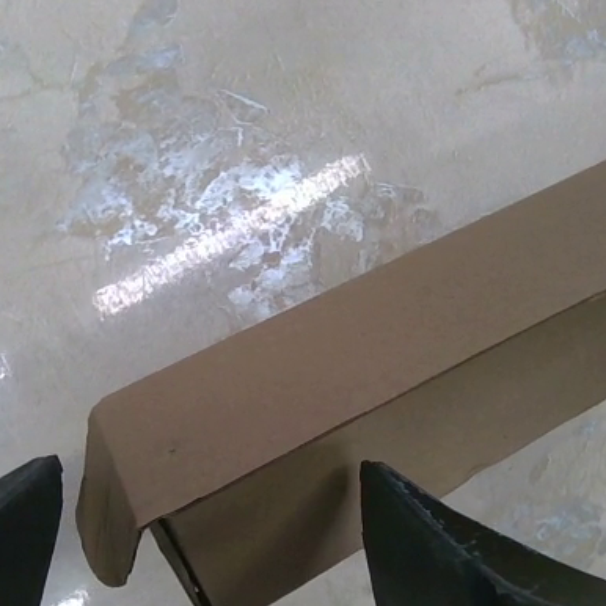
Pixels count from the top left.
The picture puts the box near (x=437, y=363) at a depth of 14.0 centimeters.
Aligning the TCP with the box requires a shift to the right.
